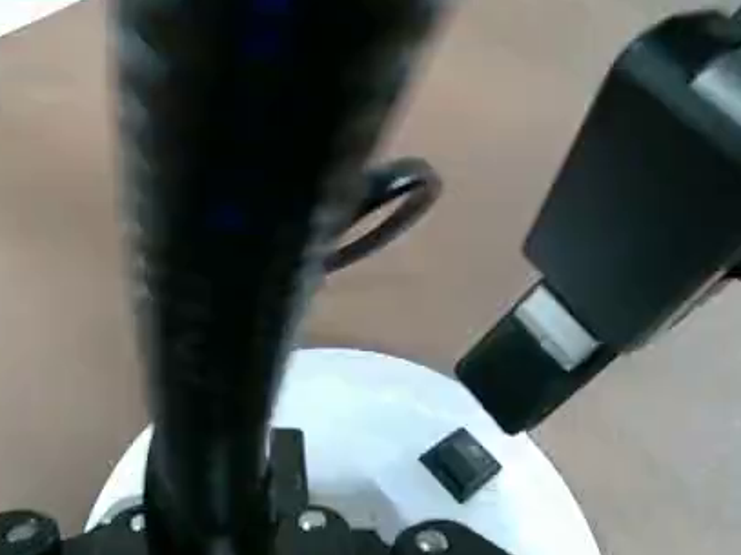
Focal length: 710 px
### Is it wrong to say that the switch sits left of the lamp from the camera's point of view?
yes

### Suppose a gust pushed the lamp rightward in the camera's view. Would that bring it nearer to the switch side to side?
yes

